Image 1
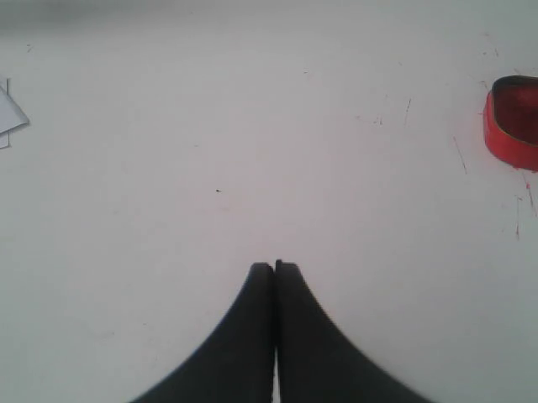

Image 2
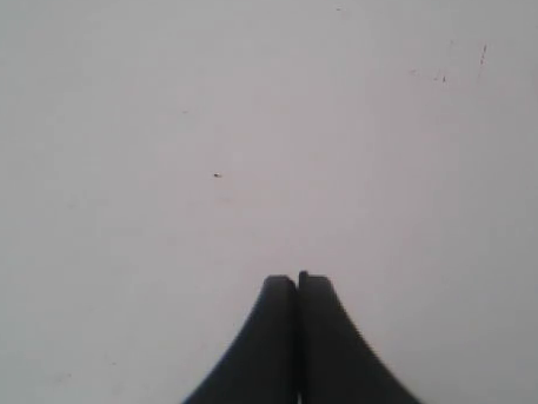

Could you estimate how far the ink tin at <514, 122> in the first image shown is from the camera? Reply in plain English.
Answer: Roughly 12.6in.
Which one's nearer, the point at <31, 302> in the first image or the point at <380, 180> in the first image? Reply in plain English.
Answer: Closer: the point at <31, 302> in the first image
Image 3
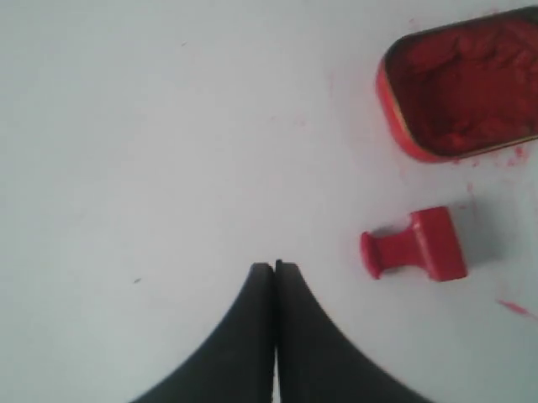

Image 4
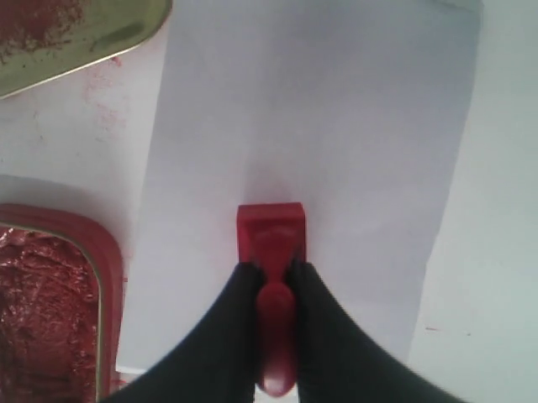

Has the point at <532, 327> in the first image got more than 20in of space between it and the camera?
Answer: No.
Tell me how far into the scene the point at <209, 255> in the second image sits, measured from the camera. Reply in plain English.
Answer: About 10.1in.
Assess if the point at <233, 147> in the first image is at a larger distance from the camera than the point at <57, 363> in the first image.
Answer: Yes.
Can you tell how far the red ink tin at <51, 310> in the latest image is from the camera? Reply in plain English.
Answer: About 8.3in from the camera.
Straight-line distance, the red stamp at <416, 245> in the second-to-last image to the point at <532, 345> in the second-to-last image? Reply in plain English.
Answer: Close to 3.6in.
